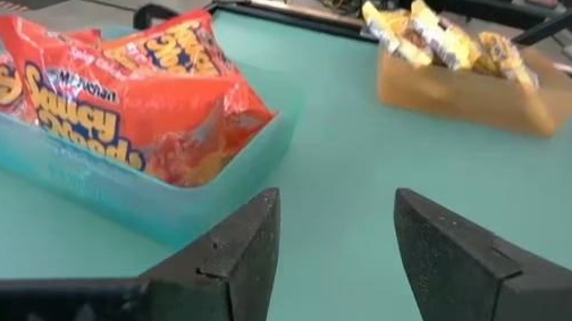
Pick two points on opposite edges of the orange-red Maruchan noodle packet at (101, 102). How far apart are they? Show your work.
Actual size ≈ 13.2 cm
Edge pixels: (21, 79), (222, 138)
Apparent size = √((222 - 21)² + (138 - 79)²) = 209 px
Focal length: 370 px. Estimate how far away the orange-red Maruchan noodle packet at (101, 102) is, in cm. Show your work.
Distance from the camera = focal length · actual size / apparent size = 370 · 13.2 / 209 = 23.4 cm
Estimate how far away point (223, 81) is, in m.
0.23
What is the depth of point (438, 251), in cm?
7.7
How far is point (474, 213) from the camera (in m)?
0.32
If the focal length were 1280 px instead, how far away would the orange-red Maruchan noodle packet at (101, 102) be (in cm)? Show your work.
Distance from the camera = focal length · actual size / apparent size = 1280 · 13.2 / 209 = 80.8 cm
